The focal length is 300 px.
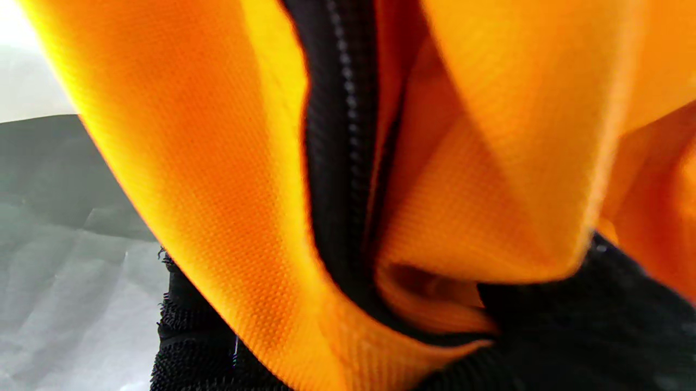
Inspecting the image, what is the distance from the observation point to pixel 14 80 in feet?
1.372

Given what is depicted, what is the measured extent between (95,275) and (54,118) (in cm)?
24.8

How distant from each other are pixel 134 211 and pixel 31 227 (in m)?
0.127

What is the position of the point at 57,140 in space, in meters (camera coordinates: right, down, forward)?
(-0.428, -0.087, 0.441)

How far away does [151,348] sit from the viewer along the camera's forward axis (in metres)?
0.529

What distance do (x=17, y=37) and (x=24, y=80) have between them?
0.063m

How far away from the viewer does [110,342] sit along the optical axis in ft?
1.610

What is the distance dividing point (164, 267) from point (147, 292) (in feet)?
0.158

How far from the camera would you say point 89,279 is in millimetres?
463

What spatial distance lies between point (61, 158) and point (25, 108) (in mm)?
81

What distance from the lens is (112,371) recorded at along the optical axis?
501 mm

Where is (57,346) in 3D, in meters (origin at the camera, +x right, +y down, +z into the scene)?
(-0.442, 0.230, 0.453)

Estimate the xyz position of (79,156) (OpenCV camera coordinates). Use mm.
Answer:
(-404, -65, 454)

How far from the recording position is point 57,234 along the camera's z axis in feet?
1.438

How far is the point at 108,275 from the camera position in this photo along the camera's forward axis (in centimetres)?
47.6

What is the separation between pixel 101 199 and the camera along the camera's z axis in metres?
0.466

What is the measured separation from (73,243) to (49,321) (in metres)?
0.125

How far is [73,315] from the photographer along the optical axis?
1.501 feet
